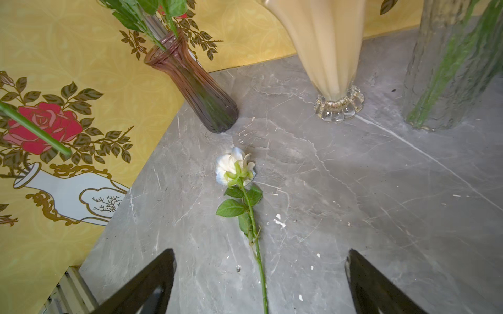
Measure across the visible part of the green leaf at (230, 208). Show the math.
Physical size ≈ 4.4 cm
Opposite edges: (219, 205), (243, 213)
Apparent size = √((243 − 219)² + (213 − 205)²) = 25 px
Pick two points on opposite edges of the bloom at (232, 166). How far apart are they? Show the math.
Physical size ≈ 7.9 cm
Opposite edges: (216, 166), (254, 166)
Apparent size = 254 − 216 = 38 px
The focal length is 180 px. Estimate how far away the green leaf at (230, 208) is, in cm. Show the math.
Distance from the camera = focal length × physical size ÷ apparent size = 180 × 4.4 ÷ 25 = 31.7 cm
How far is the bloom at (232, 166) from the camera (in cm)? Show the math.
Distance from the camera = focal length × physical size ÷ apparent size = 180 × 7.9 ÷ 38 = 37.4 cm
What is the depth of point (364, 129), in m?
0.310
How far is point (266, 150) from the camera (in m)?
0.385
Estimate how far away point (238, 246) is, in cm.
31.1
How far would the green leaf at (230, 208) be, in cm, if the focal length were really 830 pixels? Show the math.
Distance from the camera = focal length × physical size ÷ apparent size = 830 × 4.4 ÷ 25 = 146.1 cm
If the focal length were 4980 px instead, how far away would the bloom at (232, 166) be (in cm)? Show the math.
Distance from the camera = focal length × physical size ÷ apparent size = 4980 × 7.9 ÷ 38 = 1035.3 cm
